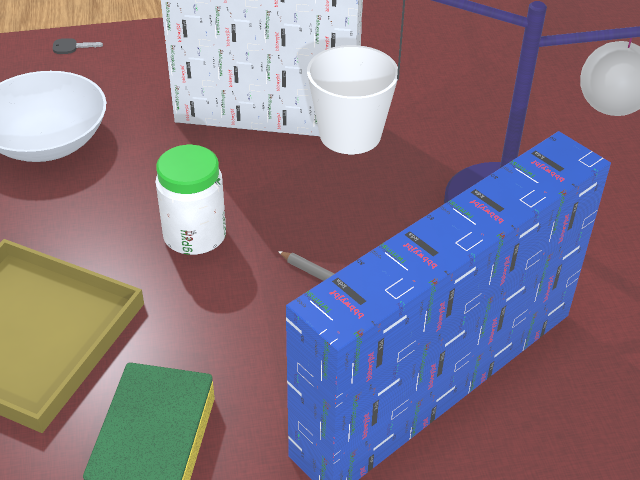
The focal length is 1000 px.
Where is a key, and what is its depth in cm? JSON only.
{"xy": [71, 45], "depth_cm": 122.2}
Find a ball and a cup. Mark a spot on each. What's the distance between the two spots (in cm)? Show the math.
Ball: pixel (613, 78), depth ≈ 87.7 cm
Cup: pixel (351, 79), depth ≈ 98.4 cm
Gap in the image plane ≈ 22.6 cm
Depth gap = 98.4 - 87.7 = 10.7 cm
Distance = √(gap in the image plane² + depth gap²) = √(22.6² + 10.7²) = 25.0 cm
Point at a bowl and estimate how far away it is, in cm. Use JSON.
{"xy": [48, 114], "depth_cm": 112.0}
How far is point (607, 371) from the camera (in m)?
0.878
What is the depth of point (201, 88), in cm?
108.3
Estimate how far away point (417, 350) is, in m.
0.739
